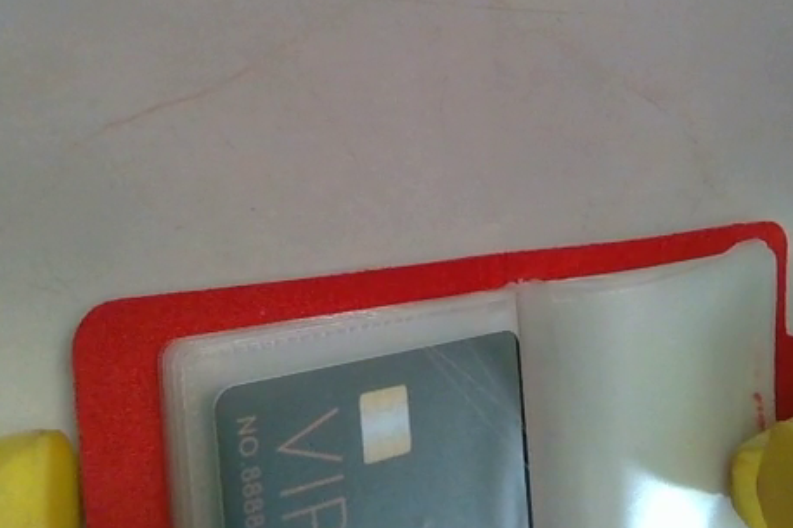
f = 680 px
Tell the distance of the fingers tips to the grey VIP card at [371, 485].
20mm
